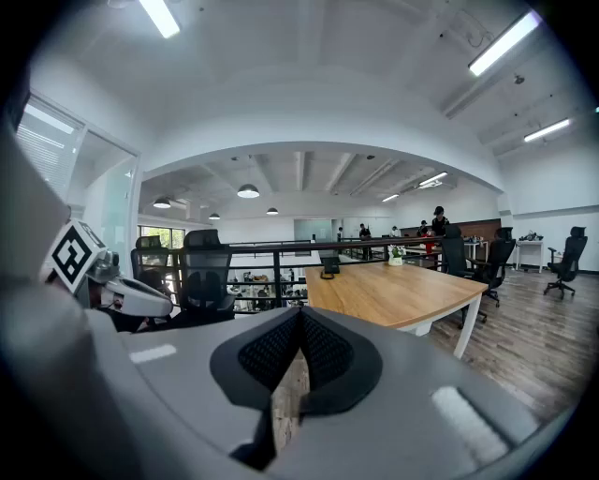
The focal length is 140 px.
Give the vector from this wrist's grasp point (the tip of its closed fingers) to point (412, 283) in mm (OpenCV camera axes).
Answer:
(670, 220, 594)

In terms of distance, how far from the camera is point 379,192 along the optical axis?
220.39 inches

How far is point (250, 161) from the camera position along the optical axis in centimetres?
401.7

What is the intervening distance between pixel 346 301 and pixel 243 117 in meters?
2.217

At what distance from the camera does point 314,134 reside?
1.450 m

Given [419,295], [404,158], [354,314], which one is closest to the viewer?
[354,314]

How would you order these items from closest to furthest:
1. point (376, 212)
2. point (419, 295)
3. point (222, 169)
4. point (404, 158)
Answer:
point (419, 295) < point (404, 158) < point (222, 169) < point (376, 212)

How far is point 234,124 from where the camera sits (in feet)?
4.667

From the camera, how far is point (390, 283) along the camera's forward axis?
2.471 ft

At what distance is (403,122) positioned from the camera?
1509 mm

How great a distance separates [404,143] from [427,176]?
402.3cm

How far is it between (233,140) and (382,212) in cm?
607.1

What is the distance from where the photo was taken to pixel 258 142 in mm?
1426

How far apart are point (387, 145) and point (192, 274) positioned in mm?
2579

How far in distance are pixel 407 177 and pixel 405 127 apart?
405.8 centimetres

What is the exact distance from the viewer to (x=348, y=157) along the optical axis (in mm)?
3857

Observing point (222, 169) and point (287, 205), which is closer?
point (222, 169)

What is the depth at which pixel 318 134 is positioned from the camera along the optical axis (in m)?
1.452

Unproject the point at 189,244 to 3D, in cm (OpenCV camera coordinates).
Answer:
(-99.6, 5.7, 107.8)

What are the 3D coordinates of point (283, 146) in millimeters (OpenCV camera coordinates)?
(-216, -1090, 1525)

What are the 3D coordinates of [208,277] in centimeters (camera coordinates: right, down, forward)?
(-79.1, 33.4, 106.3)

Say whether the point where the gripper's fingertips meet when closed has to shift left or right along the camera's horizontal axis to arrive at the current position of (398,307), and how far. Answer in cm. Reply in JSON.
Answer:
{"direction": "right", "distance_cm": 40.1}

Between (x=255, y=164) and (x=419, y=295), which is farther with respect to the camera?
(x=255, y=164)

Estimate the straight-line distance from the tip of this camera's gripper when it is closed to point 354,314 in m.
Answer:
0.488

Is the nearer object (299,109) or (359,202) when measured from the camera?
(299,109)

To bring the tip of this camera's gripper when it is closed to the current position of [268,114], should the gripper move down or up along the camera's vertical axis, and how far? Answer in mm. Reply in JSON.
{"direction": "up", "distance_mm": 1602}

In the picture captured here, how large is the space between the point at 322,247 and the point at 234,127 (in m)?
1.812
